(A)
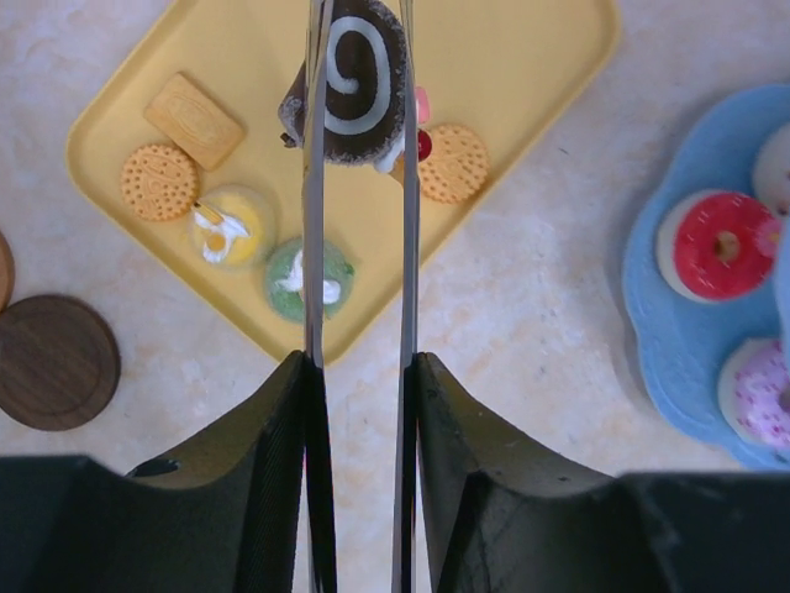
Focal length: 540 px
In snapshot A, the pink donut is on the right.
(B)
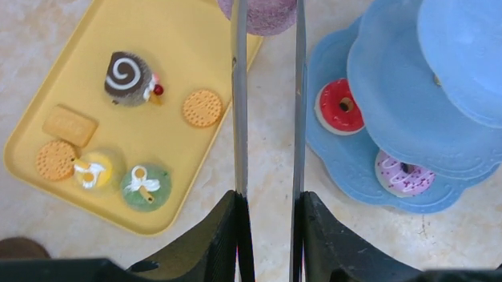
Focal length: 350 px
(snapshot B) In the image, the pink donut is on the right.
